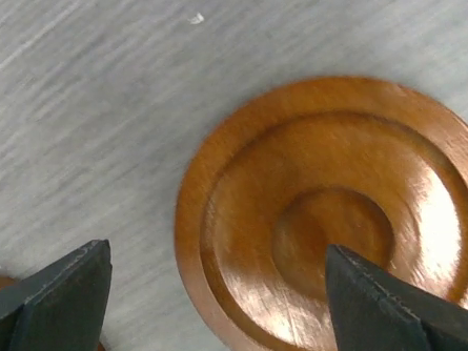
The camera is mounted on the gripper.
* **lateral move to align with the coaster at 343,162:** 1.6 in to the right
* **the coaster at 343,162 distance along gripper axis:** 0.8 in
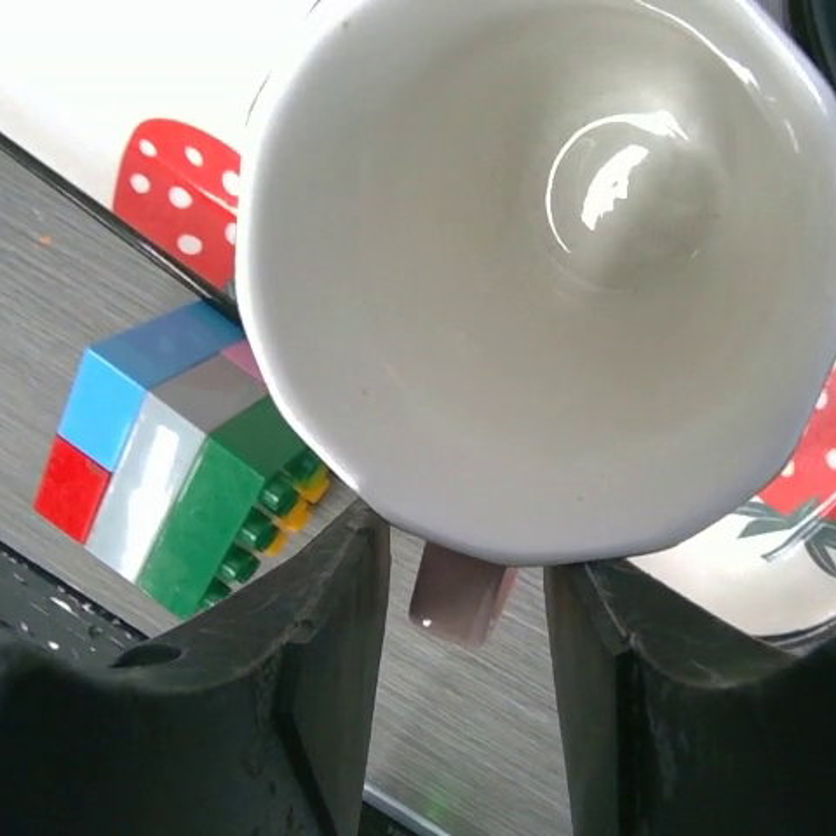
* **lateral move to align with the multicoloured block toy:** 3.0 in to the left
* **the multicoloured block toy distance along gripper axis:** 1.4 in
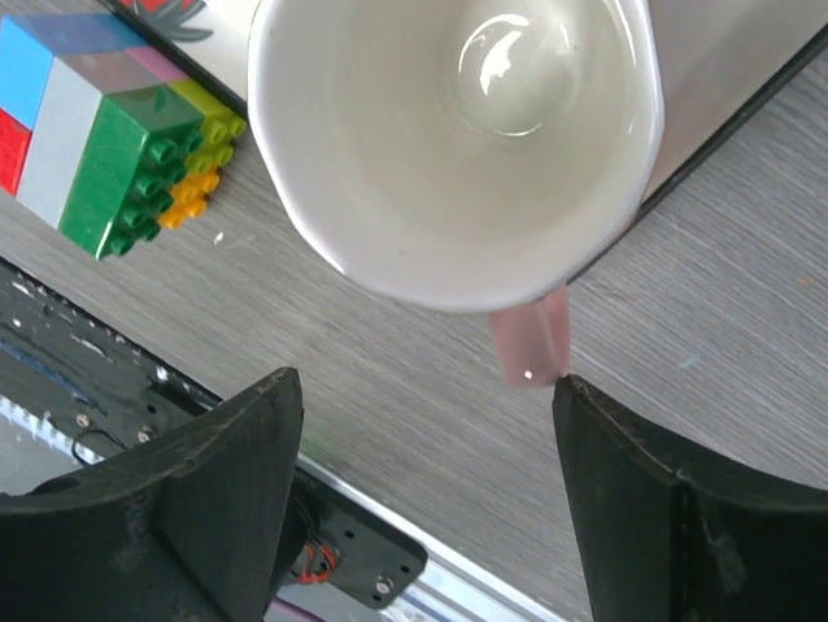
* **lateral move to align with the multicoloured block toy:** 4.4 in to the left
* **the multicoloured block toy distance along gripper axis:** 3.5 in
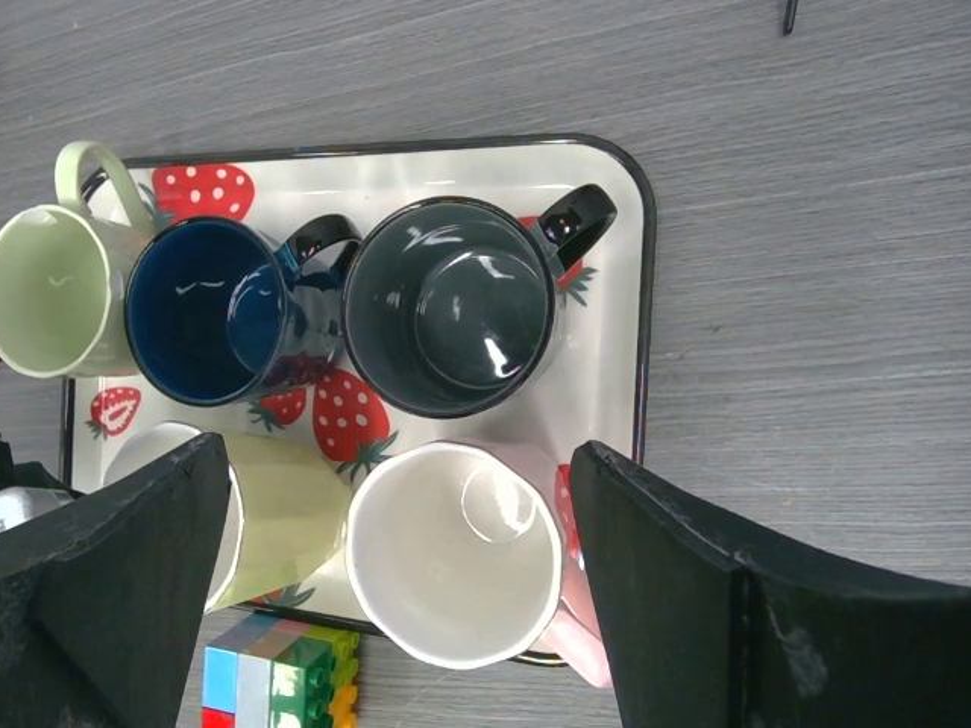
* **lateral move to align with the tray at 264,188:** 3.3 in to the left
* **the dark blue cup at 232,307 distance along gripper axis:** 7.2 in
